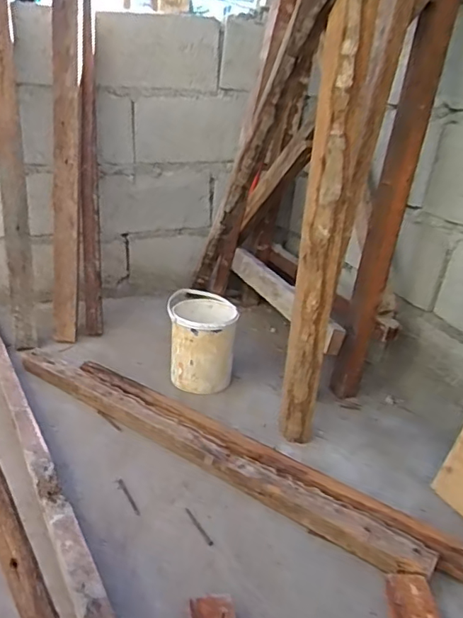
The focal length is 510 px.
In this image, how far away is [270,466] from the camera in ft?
3.392

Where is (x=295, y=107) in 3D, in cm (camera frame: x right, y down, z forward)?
(19.1, -61.9, 170.0)

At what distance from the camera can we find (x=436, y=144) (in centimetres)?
133.1

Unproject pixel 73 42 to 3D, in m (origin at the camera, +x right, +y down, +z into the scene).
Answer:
(-0.447, -0.738, 1.483)

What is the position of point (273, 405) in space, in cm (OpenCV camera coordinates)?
(10.5, 25.3, 131.4)

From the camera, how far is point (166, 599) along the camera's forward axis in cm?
76.7

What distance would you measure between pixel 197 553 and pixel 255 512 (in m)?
0.161

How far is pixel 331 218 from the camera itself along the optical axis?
3.268 ft

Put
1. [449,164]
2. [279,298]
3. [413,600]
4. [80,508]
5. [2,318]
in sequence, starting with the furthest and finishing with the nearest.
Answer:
[2,318] → [279,298] → [449,164] → [80,508] → [413,600]

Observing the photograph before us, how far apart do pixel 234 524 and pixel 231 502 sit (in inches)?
2.13

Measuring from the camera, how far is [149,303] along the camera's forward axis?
1.876 meters

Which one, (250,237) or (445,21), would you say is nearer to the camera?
(445,21)

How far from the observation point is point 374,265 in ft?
4.302

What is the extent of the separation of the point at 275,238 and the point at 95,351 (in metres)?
0.877

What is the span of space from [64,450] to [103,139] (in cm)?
107.7

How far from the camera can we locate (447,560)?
873 millimetres

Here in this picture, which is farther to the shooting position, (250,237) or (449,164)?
(250,237)

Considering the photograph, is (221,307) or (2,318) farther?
(2,318)

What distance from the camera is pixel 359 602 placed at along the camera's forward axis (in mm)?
778

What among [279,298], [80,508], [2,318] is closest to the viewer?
[80,508]

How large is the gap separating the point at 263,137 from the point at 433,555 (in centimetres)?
89.5

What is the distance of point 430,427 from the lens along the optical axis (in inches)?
50.42

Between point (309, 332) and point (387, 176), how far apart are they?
456 millimetres
